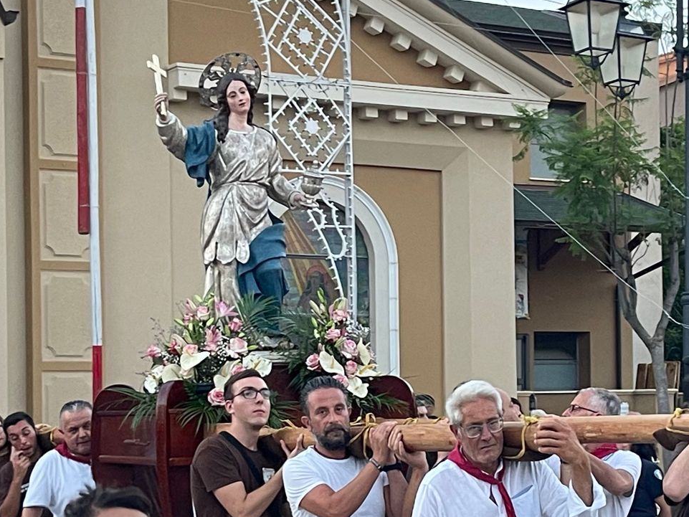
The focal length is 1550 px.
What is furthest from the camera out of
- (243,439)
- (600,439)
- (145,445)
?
(145,445)

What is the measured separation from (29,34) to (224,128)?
26.4ft

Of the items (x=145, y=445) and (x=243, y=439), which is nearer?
(x=243, y=439)

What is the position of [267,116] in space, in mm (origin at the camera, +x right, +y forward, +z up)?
(-885, 18348, 1643)

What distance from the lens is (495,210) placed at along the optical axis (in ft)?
69.1

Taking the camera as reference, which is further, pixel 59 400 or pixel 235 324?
pixel 59 400

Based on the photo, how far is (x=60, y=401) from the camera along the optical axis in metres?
17.9

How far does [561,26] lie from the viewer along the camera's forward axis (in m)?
32.4

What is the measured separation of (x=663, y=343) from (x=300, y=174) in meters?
13.2

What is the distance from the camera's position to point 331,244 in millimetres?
19028

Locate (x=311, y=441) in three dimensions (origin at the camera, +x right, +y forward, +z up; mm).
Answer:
(-161, 7528, -887)

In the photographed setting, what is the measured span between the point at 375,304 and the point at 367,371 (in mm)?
11401

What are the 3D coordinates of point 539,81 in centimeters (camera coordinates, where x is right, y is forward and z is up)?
(262, 2096, 237)

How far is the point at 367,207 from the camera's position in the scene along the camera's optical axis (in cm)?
2026

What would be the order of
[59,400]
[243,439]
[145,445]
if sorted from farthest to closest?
[59,400]
[145,445]
[243,439]

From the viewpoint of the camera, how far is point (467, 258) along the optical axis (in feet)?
68.3

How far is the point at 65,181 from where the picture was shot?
18253mm

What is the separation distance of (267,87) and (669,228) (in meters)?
11.5

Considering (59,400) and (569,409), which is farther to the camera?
(59,400)

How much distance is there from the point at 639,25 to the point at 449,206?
5.64m

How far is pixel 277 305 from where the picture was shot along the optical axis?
9.83 metres

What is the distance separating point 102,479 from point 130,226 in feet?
30.2

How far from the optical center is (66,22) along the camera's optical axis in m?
18.3
